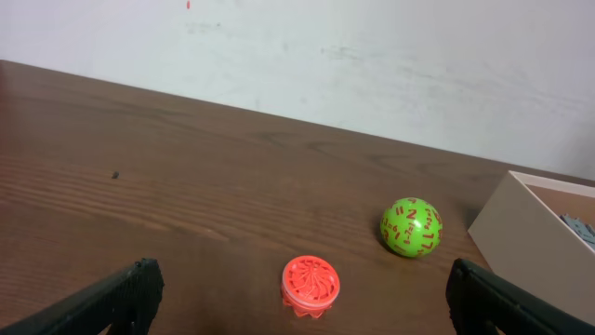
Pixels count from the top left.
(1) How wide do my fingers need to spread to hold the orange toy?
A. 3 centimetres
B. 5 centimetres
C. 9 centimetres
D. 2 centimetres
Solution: B
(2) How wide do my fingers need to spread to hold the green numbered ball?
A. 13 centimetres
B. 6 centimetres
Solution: B
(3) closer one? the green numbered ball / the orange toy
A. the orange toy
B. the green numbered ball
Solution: A
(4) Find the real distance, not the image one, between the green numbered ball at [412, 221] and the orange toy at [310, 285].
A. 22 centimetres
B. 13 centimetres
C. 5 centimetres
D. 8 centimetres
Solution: B
